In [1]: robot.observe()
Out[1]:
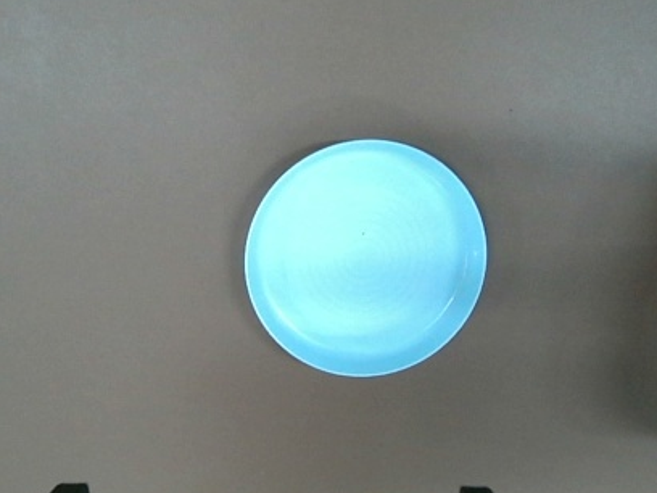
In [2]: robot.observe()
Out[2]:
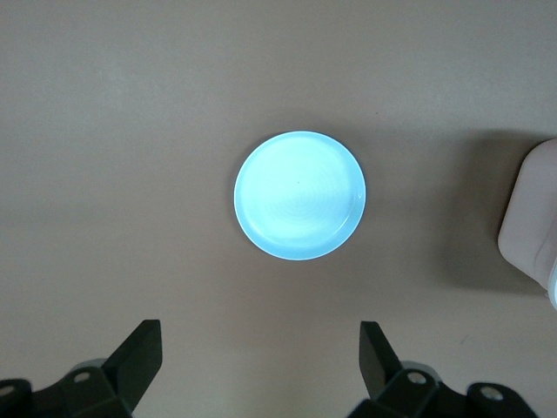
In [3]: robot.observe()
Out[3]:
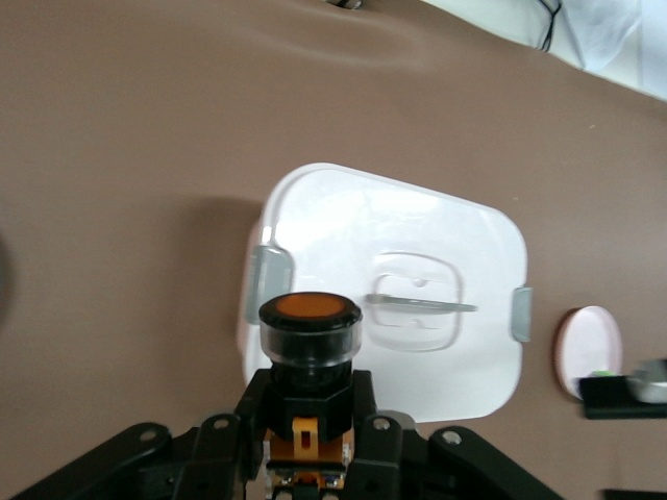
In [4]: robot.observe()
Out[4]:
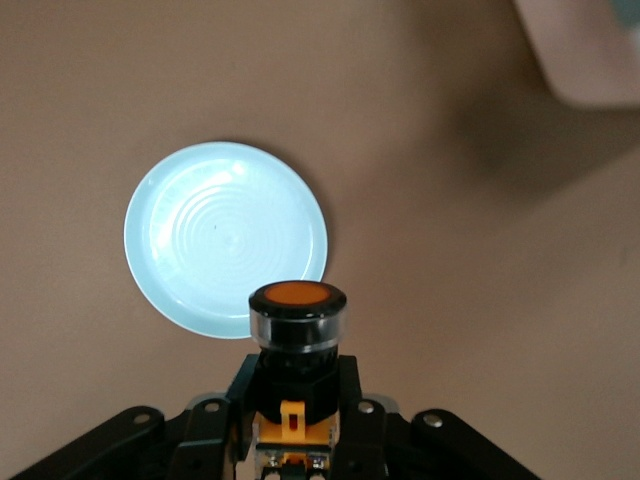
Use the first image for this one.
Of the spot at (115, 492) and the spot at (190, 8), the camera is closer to the spot at (190, 8).
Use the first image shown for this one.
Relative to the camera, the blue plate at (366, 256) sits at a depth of 490 millimeters.
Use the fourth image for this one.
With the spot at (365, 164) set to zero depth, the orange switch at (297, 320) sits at -233 millimeters.
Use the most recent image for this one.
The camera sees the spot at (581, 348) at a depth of 415 millimeters.
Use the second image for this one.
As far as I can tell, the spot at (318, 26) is 429 millimeters from the camera.
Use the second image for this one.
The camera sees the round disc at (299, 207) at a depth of 491 millimeters.
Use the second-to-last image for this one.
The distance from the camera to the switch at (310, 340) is 128 millimeters.
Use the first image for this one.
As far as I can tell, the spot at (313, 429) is 521 millimeters from the camera.
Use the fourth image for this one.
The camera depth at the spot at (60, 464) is 91 millimeters.
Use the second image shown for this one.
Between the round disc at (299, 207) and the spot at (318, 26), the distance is 240 millimeters.
